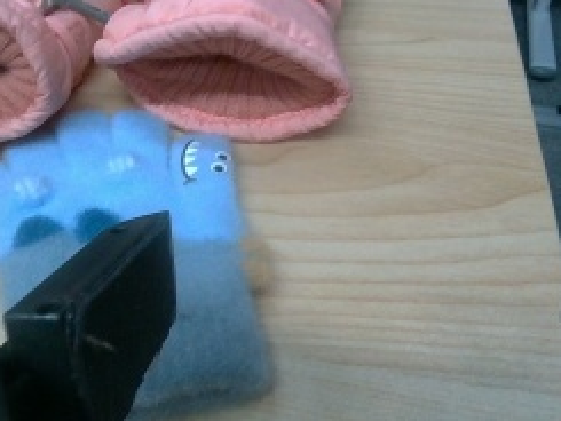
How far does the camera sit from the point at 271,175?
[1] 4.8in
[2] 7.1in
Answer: [2]
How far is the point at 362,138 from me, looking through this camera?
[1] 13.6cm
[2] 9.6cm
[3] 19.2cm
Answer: [3]
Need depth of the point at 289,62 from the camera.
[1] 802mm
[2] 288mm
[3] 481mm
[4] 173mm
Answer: [4]
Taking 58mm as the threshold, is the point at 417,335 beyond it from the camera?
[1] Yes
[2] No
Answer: [1]
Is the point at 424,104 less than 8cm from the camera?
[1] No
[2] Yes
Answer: [1]
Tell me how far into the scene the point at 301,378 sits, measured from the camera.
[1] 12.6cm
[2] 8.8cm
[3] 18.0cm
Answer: [1]
